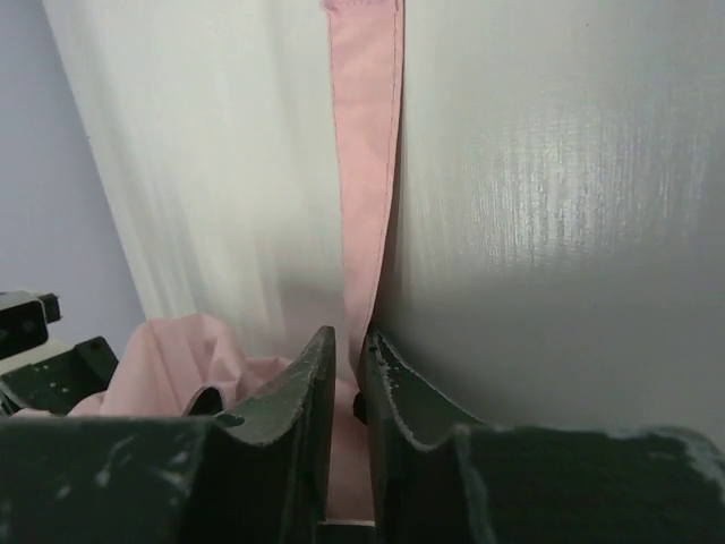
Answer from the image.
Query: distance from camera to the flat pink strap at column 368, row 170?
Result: 12.5 centimetres.
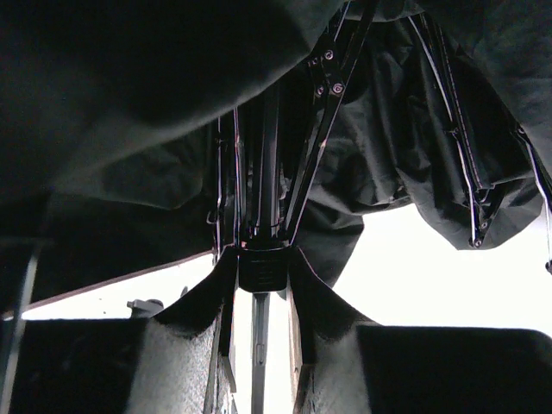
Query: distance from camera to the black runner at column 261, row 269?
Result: 12.5 centimetres.
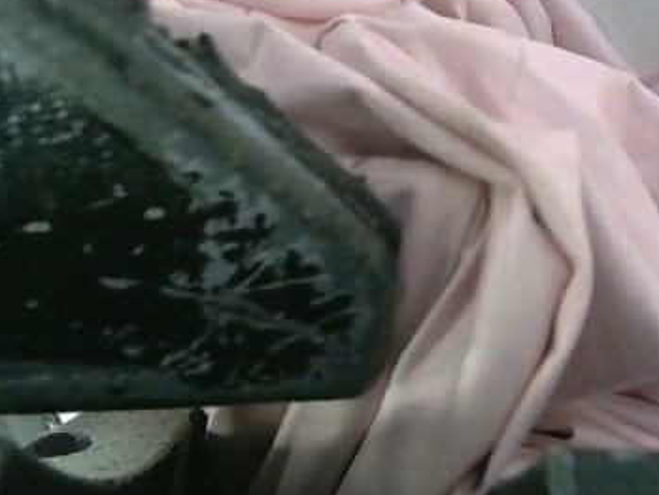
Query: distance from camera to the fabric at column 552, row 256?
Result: 7.3 centimetres.
